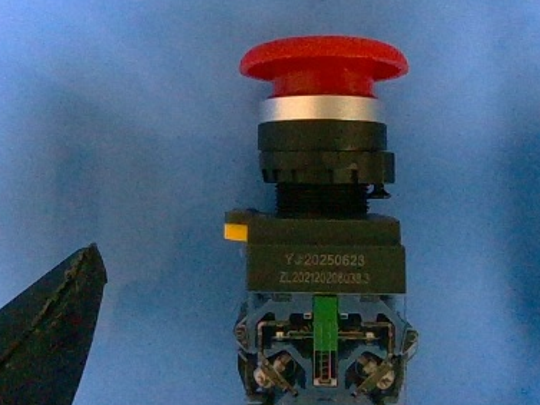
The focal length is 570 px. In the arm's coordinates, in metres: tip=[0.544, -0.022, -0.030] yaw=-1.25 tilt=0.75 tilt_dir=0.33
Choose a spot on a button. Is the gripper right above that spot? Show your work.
Button: at (321, 212)
Where the gripper would land: (319, 254)
Offset right in the image ≈ 0.001 m
Offset up in the image ≈ 0.008 m
Image right, in the arm's axes = (cos(yaw), sin(yaw)) = (cos(-1.25), sin(-1.25)) = (0.315, -0.949)
Image up, in the arm's axes = (-sin(yaw), cos(yaw)) = (0.949, 0.315)
Move = offset right × image right + offset up × image up = 0.001 × (0.315, -0.949) + 0.008 × (0.949, 0.315) = (0.008, 0.002) m
Goal = tip + move = (0.544, -0.022) + (0.008, 0.002) = (0.552, -0.020) m
Length of the move = √(0.008² + 0.002²) = 0.008 m
Lined up (within 0.02 m)? 0.008 < 0.02, so yes
